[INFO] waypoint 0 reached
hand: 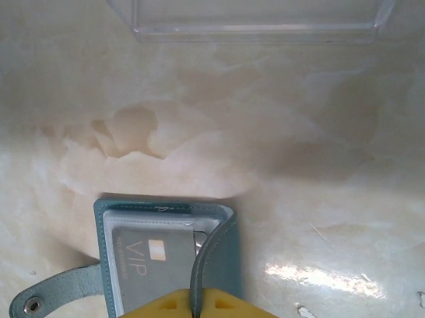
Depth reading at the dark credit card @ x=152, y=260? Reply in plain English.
Close to 15.9 centimeters.
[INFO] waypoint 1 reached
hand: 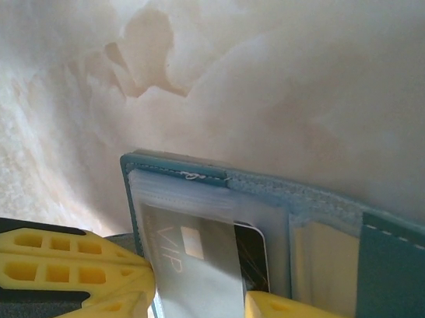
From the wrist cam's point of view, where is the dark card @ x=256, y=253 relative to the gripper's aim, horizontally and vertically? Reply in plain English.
Shift it 1.7 centimeters to the right and 1.8 centimeters up.
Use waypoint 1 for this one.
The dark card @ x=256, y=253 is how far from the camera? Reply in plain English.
The depth is 8.8 centimeters.
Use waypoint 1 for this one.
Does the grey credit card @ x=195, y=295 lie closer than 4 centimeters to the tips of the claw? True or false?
true
